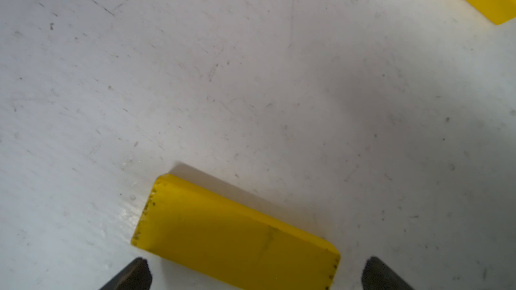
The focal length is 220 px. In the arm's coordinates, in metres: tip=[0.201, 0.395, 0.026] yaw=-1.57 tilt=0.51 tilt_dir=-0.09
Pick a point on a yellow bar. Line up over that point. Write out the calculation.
Yellow bar: pixel (236, 245)
Going straight down, the gripper lands at: (257, 268)
Error right in the picture ~ -0.009 m
Error up in the picture ~ 0.010 m
Picture right, in the arm's axes = (cos(yaw), sin(yaw)) = (cos(-1.57), sin(-1.57)) = (0.001, -1.000)
Picture up, in the arm's axes = (-sin(yaw), cos(yaw)) = (1.000, 0.001)
Move = error right * picture right + error up * picture up = -0.009 * (0.001, -1.000) + 0.010 * (1.000, 0.001) = (0.010, 0.009) m
New position = tip + move = (0.201, 0.395) + (0.010, 0.009) = (0.211, 0.404) m
Distance to move = sqrt(0.010**2 + 0.009**2) = 0.013 m
Lined up before the move (within 0.02 m)? 0.013 < 0.02, so yes
